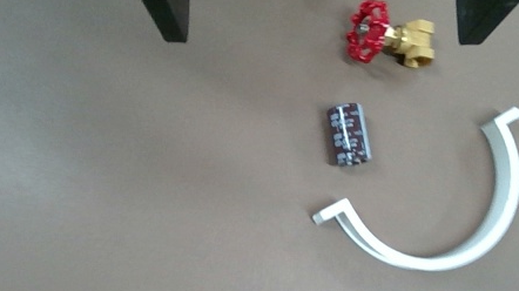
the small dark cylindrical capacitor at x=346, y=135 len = 0.049 metres
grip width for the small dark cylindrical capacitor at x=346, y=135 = 0.029 metres
